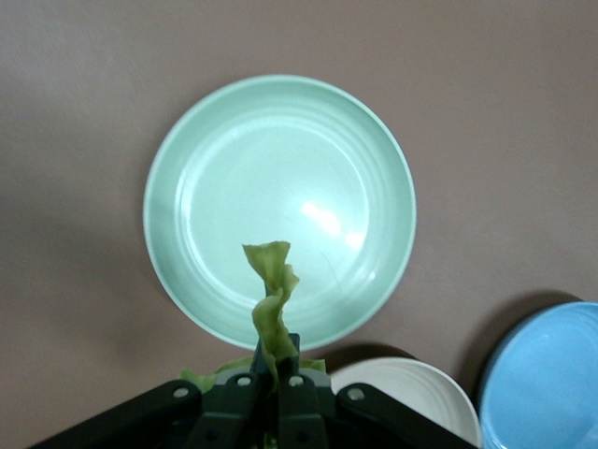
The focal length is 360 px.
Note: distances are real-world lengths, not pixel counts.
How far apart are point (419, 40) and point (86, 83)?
25.5cm

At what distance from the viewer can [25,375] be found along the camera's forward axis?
0.25 metres

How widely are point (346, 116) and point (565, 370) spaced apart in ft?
1.08

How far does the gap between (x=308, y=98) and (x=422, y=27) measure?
0.12 metres

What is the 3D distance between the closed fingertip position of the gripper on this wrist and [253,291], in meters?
0.12

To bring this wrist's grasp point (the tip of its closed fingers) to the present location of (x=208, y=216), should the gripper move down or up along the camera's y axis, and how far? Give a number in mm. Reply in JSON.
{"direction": "up", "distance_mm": 71}

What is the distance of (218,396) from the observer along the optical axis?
107mm

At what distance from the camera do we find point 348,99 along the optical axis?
0.857ft

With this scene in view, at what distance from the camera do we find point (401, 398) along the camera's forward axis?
0.32 metres

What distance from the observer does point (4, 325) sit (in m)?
0.25

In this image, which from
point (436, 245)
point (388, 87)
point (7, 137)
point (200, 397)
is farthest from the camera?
point (436, 245)

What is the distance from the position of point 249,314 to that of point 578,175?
1.099 ft

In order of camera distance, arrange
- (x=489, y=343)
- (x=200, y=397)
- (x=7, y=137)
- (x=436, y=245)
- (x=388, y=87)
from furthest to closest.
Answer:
1. (x=489, y=343)
2. (x=436, y=245)
3. (x=388, y=87)
4. (x=7, y=137)
5. (x=200, y=397)

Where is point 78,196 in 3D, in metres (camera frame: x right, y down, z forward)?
(-0.156, -0.022, 0.251)

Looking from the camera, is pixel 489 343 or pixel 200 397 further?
pixel 489 343

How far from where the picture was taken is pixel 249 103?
0.25 m

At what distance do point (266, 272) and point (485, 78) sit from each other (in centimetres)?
28.6

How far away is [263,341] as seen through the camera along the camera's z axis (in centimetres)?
13.6

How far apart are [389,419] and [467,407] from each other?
0.27 metres

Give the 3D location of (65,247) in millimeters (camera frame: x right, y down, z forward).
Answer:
(-165, 13, 252)

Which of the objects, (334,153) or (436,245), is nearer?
(334,153)

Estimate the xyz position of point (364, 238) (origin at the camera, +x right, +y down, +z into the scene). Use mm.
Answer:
(50, 8, 291)

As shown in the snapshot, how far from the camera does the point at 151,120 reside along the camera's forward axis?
257mm

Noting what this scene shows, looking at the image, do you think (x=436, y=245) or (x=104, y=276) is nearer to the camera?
(x=104, y=276)

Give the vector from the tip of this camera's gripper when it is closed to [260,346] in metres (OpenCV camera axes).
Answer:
(-0.006, -0.017, -0.025)

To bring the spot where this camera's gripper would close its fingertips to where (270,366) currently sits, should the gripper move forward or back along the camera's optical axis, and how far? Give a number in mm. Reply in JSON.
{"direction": "back", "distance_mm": 34}

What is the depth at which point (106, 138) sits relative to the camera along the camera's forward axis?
0.824 ft
